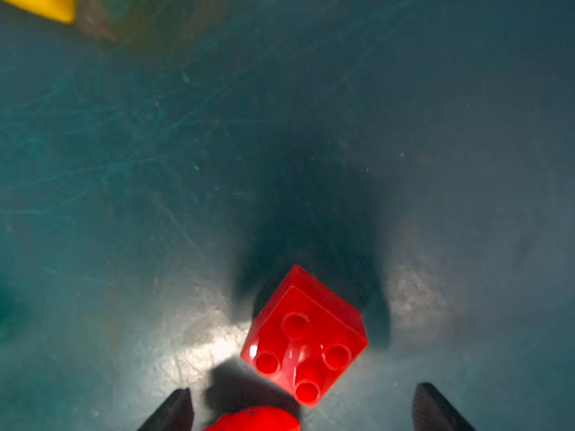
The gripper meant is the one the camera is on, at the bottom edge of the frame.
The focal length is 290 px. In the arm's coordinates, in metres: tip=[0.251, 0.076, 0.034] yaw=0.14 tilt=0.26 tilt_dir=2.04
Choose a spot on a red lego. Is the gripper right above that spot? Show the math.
Red lego: pixel (305, 340)
Going straight down, the gripper lands at: (287, 398)
Offset right in the picture ≈ 0.006 m
Offset up in the picture ≈ 0.020 m
Picture right, in the arm's axes = (cos(yaw), sin(yaw)) = (cos(0.14), sin(0.14)) = (0.990, 0.140)
Picture up, in the arm's axes = (-sin(yaw), cos(yaw)) = (-0.140, 0.990)
Move = offset right × picture right + offset up × picture up = 0.006 × (0.990, 0.140) + 0.020 × (-0.140, 0.990) = (0.003, 0.021) m
New position = tip + move = (0.251, 0.076) + (0.003, 0.021) = (0.254, 0.097) m
Distance to move = √(0.003² + 0.021²) = 0.021 m
Lined up (within 0.02 m)? 0.021 ≥ 0.02, so no
